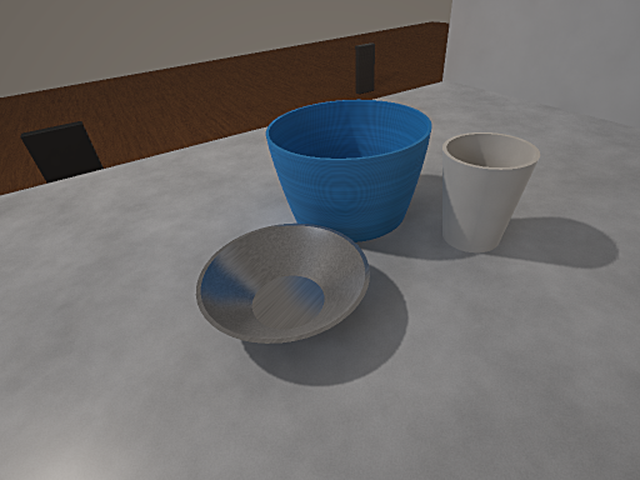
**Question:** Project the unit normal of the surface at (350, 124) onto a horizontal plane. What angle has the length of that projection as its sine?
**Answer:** 82 deg

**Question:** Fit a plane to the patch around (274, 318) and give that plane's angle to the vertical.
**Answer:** 90 deg

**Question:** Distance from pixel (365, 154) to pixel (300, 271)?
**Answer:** 17.4 cm

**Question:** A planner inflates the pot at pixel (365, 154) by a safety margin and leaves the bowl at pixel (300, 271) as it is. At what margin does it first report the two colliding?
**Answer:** 1.4 cm

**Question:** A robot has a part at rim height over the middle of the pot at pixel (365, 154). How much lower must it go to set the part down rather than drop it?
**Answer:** 8.6 cm

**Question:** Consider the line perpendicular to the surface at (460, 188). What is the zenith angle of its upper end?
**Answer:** 83 deg

